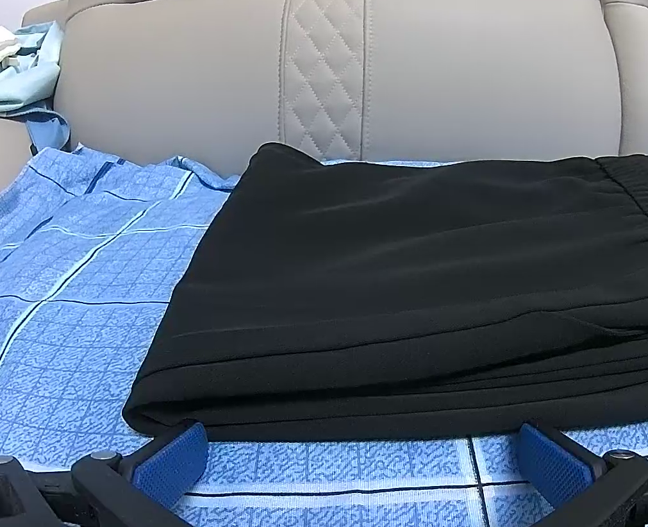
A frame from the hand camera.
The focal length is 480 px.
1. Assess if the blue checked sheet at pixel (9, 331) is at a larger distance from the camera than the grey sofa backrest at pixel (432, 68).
No.
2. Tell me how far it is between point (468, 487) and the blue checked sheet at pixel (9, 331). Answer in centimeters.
Around 23 centimeters.
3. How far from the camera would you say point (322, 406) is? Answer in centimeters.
Around 15 centimeters.
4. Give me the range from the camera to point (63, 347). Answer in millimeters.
Around 198 millimeters.
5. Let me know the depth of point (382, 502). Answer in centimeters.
Around 13 centimeters.
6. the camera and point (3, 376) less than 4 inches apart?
No.
